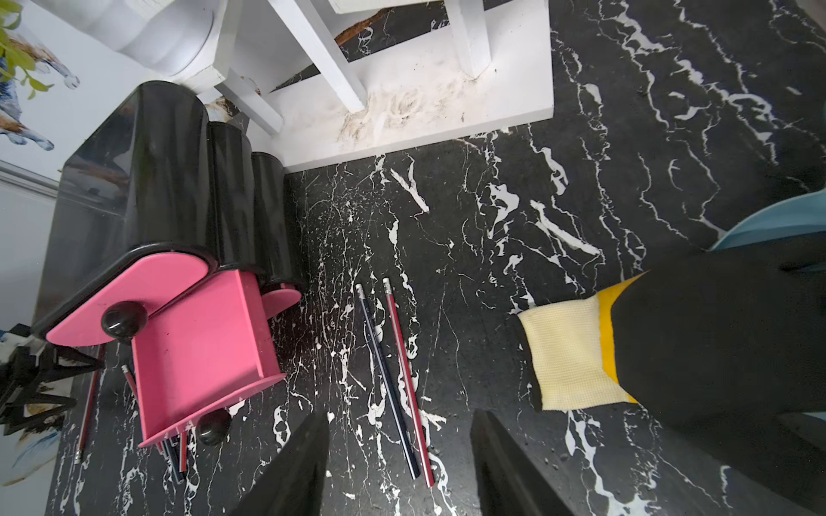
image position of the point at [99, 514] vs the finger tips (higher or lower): Lower.
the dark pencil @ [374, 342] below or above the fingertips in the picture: Above.
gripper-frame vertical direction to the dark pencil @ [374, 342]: Down.
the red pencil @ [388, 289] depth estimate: 12.7 inches.
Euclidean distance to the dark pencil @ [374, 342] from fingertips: 8.7 inches.
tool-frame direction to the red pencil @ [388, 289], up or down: Down.
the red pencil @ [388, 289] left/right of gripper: Left.
